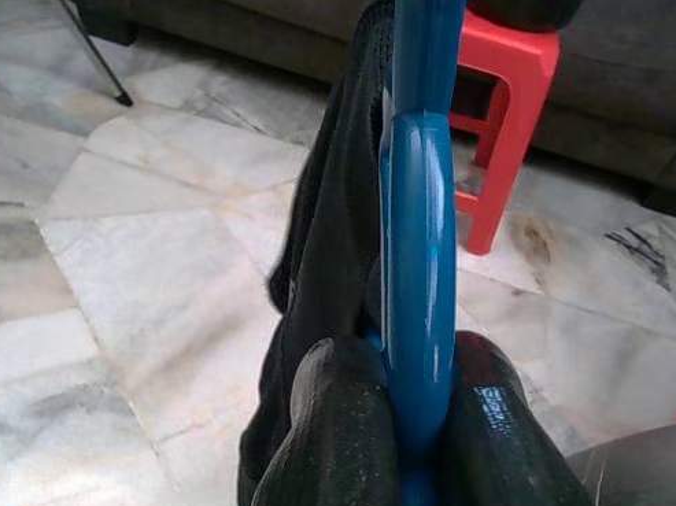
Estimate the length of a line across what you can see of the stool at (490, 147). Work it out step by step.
Real span: about 44.3 cm
Edges: (471, 251), (512, 29)
Apparent span = sqrt((512 - 471)^2 + (251 - 29)^2) = 226 px
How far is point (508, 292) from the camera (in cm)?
117.0
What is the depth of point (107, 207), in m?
1.07
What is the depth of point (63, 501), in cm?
74.7
